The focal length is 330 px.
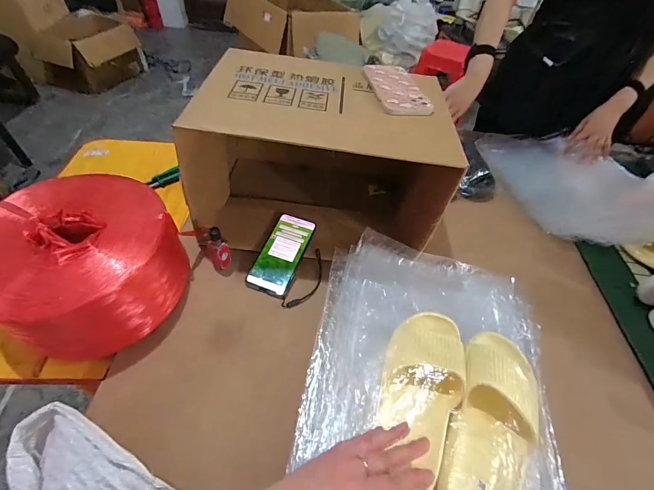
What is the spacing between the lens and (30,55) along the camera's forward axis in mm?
1957

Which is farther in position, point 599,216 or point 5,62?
point 5,62

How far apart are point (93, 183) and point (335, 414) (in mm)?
509

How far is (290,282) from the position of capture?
1.907ft

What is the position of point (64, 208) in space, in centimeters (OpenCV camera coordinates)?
(-40.0, -5.6, 49.9)

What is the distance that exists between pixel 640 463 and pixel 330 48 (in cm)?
137.7

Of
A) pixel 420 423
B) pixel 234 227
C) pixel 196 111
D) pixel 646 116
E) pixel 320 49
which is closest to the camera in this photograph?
pixel 420 423

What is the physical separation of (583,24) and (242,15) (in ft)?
6.330

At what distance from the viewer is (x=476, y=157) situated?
0.844 metres

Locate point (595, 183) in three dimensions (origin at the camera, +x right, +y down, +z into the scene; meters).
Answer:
(0.702, -0.160, 0.855)

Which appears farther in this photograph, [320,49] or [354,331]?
[320,49]

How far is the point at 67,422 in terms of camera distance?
0.417 m

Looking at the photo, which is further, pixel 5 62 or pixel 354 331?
pixel 5 62

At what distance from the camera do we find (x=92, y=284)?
41.4cm

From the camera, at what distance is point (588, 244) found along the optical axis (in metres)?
0.711

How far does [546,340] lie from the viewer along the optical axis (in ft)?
1.989

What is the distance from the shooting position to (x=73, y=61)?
2117mm

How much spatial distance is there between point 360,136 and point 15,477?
62.2 cm

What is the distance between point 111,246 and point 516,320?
2.134 feet

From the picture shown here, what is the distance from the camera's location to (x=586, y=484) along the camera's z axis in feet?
1.601

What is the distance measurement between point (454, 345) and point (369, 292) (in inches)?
6.15

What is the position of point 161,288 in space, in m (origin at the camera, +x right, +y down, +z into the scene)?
(-0.250, 0.066, 0.494)

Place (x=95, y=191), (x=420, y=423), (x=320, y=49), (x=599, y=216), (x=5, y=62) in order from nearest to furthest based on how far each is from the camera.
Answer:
(x=420, y=423) < (x=95, y=191) < (x=599, y=216) < (x=320, y=49) < (x=5, y=62)
